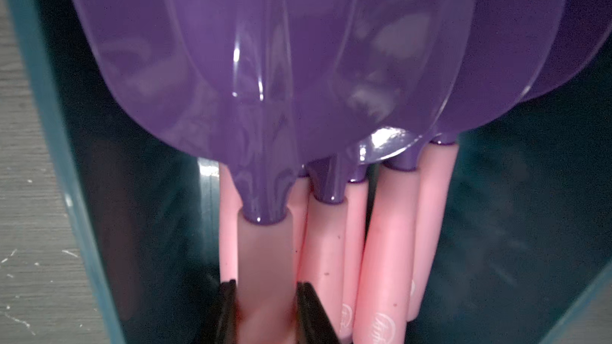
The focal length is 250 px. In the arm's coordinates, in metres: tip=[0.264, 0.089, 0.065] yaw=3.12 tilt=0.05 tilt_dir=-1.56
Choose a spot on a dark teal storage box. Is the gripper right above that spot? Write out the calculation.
Dark teal storage box: at (544, 227)
Spot straight below the gripper: (272, 294)
Offset right in the picture: about 0.103 m
Offset up in the picture: about 0.022 m
Picture right, in the arm's axes = (cos(yaw), sin(yaw)) = (cos(3.12), sin(3.12)) = (-1.000, 0.022)
Picture up, in the arm's axes = (-sin(yaw), cos(yaw)) = (-0.022, -1.000)
Move = offset right * picture right + offset up * picture up = 0.103 * (-1.000, 0.022) + 0.022 * (-0.022, -1.000) = (-0.103, -0.020) m
New position = tip + move = (0.264, 0.089) + (-0.103, -0.020) = (0.161, 0.069) m
Distance to move = sqrt((-0.103)^2 + (-0.020)^2) = 0.105 m
Lined up (within 0.02 m)? 0.105 >= 0.02, so no
